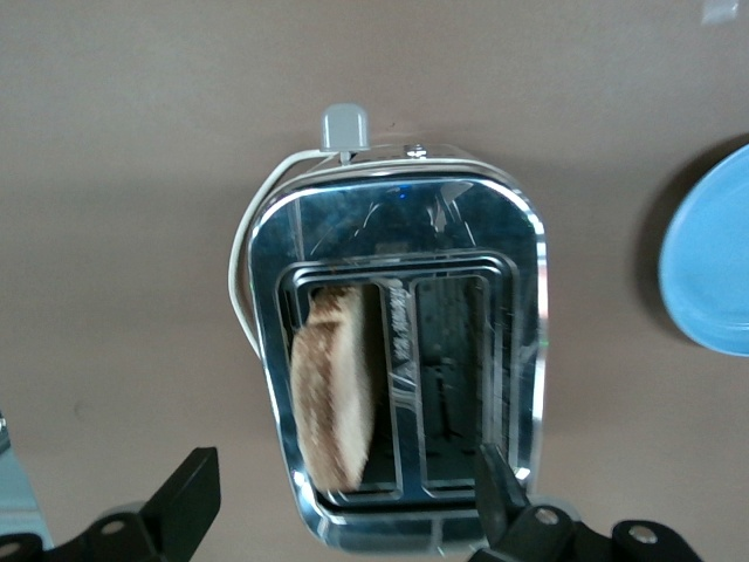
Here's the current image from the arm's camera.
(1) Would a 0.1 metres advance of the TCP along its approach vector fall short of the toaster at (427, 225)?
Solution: no
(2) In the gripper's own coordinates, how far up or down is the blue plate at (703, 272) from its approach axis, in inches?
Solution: 2.1 up
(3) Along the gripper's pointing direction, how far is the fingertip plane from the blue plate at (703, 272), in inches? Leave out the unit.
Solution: 9.3
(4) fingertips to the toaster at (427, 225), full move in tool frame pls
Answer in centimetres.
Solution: 3.4 to the right / 8.6 up / 5.8 forward
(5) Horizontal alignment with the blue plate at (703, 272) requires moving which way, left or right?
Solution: right
